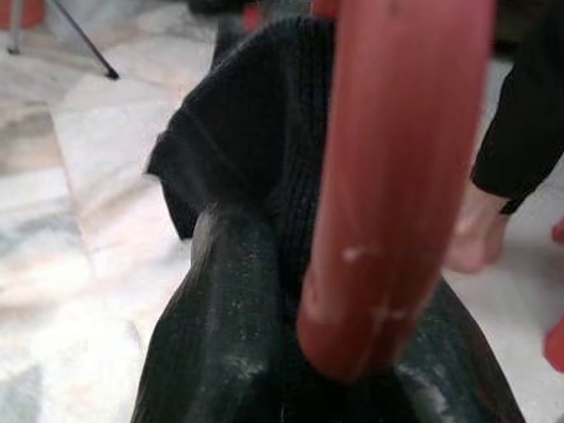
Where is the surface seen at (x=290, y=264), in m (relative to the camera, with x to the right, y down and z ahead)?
(0.001, 0.008, 0.075)

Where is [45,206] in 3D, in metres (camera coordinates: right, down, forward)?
(-0.535, -0.012, 1.104)

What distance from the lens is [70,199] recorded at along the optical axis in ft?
3.674

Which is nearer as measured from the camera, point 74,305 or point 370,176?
point 370,176

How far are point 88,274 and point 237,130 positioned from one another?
98.1cm

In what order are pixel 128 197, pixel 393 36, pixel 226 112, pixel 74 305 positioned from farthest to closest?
pixel 128 197
pixel 74 305
pixel 226 112
pixel 393 36

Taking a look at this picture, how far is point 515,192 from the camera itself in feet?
2.658

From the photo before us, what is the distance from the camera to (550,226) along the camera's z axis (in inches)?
41.71

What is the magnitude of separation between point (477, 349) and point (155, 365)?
0.042 meters

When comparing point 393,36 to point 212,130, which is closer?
point 393,36

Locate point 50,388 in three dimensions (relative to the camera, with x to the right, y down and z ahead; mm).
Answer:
(-397, 302, 854)

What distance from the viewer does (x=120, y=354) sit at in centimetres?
89.1

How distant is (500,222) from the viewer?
0.915 m

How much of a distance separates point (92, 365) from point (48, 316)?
5.48 inches

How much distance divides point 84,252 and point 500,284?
32.47 inches

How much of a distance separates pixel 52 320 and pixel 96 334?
0.093 metres

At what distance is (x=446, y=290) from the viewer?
0.238 ft

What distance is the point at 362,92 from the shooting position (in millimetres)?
52

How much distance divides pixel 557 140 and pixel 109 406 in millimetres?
814

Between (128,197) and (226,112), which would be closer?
(226,112)

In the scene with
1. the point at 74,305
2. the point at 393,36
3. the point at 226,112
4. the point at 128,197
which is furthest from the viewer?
the point at 128,197

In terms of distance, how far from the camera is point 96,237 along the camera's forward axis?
105.1cm

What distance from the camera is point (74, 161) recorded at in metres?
1.195
